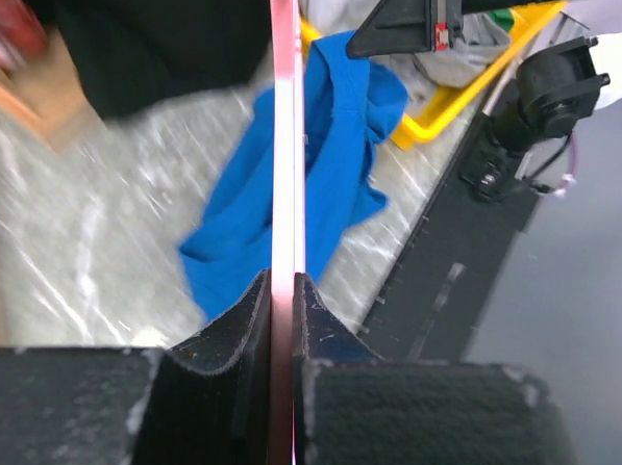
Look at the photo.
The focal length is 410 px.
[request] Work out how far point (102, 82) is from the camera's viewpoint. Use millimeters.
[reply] 416 millimeters
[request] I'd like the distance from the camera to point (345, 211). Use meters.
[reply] 0.418 meters
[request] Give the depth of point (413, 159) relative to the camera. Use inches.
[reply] 21.0 inches
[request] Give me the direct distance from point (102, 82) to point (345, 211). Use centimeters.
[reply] 28.5 centimeters
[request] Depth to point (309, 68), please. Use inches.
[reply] 15.8 inches
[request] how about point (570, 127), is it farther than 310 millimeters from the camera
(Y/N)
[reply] Y
